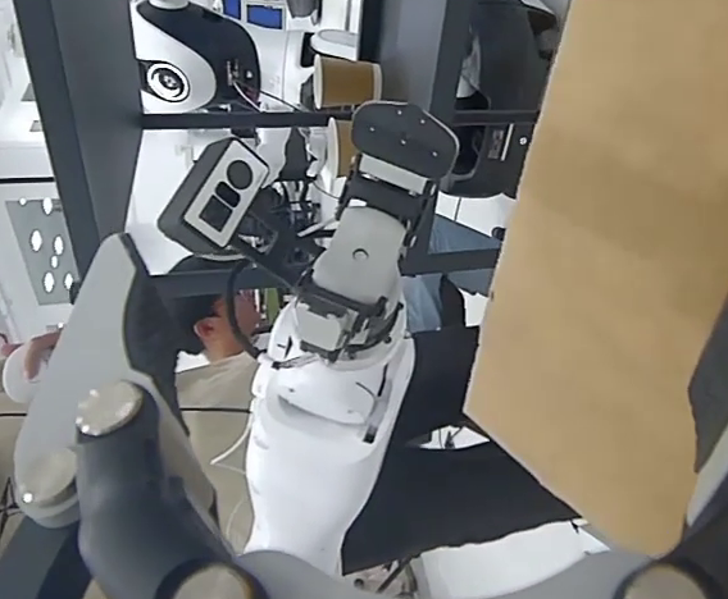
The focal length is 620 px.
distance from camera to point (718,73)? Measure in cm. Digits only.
10.3
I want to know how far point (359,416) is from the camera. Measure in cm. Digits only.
48.6
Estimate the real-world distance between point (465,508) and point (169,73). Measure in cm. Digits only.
121.1
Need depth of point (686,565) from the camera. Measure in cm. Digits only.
6.1
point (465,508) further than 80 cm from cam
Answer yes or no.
yes
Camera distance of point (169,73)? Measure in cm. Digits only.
156.8
